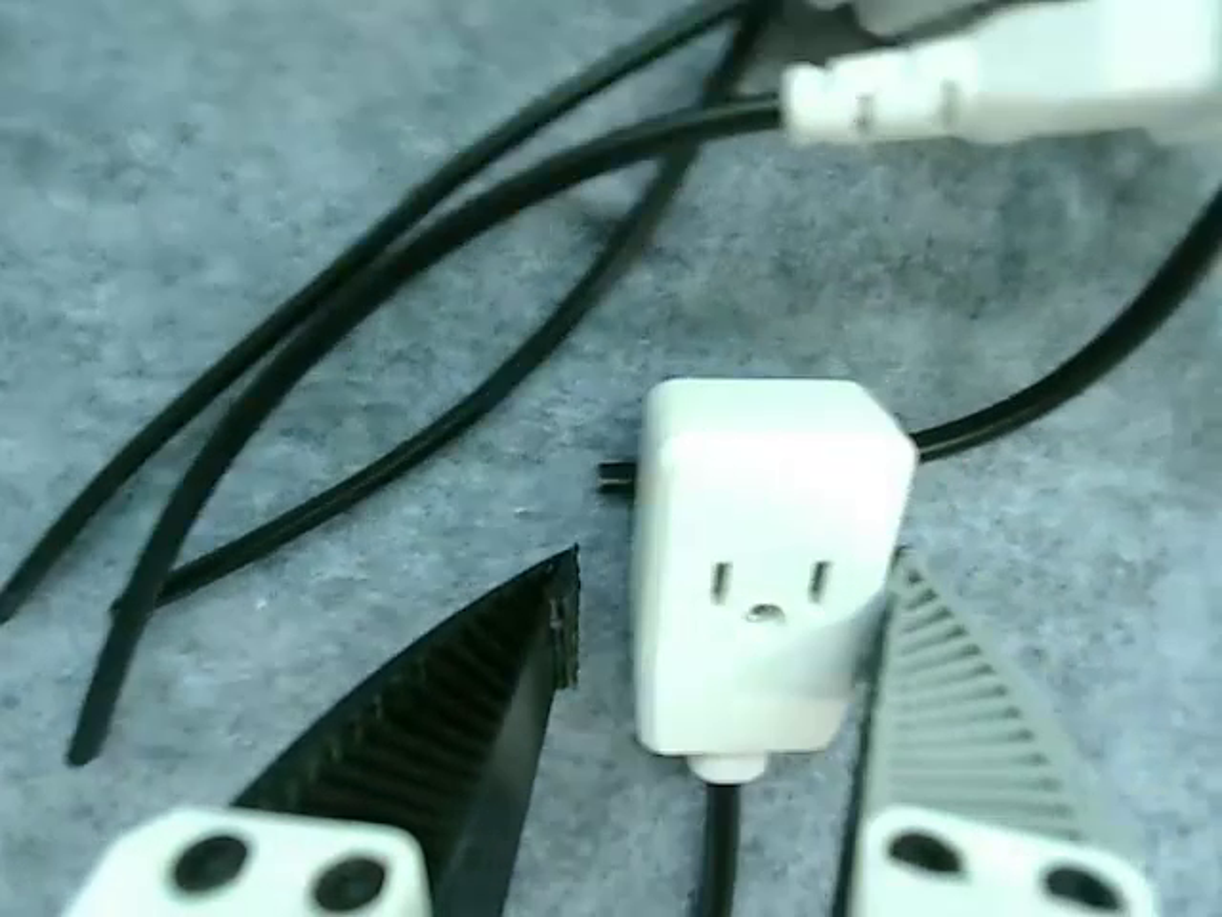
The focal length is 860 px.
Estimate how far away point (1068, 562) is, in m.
0.13
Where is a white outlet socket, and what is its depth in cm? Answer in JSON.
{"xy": [764, 554], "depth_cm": 10.2}
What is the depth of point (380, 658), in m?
0.12
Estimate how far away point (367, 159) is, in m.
0.11
